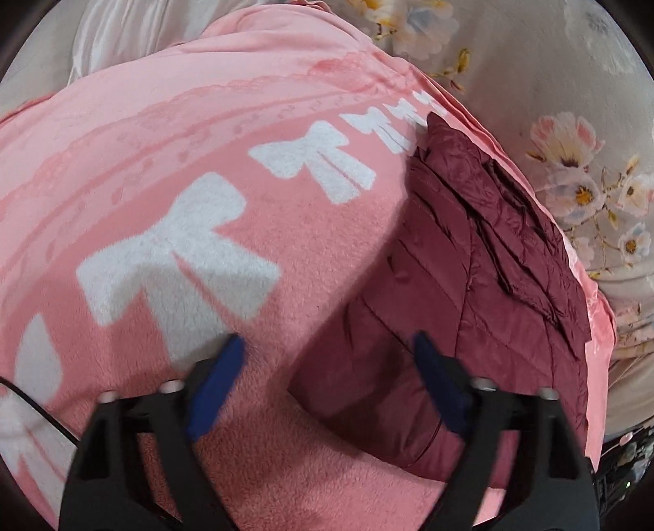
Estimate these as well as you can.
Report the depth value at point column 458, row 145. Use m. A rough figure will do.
About 0.29 metres.

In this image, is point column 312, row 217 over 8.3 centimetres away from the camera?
Yes.

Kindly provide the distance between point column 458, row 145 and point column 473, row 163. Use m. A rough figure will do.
Around 0.09 metres, point to point.

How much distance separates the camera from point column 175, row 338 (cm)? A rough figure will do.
Estimated at 10 centimetres.

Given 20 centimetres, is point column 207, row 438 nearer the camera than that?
Yes.

